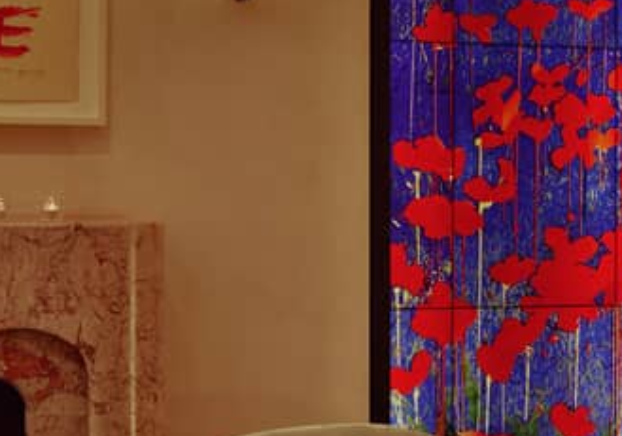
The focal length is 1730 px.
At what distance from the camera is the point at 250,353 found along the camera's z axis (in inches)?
190

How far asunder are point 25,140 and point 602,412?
1859mm

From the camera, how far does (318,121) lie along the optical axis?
4.86m

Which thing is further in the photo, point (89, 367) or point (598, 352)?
point (598, 352)

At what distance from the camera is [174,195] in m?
4.76

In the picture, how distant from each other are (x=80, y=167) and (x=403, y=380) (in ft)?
3.62

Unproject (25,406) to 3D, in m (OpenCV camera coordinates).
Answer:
(-0.71, 0.47, 4.38)

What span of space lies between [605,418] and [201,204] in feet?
4.54

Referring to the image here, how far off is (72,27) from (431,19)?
1031mm

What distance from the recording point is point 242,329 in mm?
4811

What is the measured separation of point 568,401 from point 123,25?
5.55 ft

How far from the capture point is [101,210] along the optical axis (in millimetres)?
4713

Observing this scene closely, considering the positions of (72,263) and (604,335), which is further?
(604,335)

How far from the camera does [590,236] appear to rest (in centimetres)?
511

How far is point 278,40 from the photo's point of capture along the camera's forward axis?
4830mm

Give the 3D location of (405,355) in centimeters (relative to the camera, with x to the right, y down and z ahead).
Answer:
(27, 40, 497)

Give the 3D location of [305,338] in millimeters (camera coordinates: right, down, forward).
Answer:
(-15, 337, 4849)

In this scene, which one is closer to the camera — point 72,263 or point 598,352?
point 72,263

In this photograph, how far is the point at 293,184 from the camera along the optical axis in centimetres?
484

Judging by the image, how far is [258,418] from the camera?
4823 millimetres

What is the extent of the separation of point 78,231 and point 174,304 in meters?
0.51
